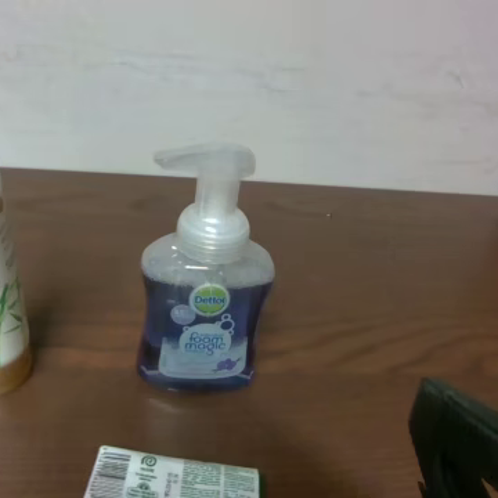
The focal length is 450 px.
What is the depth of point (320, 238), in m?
0.509
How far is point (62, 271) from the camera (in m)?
0.411
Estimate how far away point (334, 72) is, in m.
0.544
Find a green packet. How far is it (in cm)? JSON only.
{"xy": [133, 475], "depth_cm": 22.5}
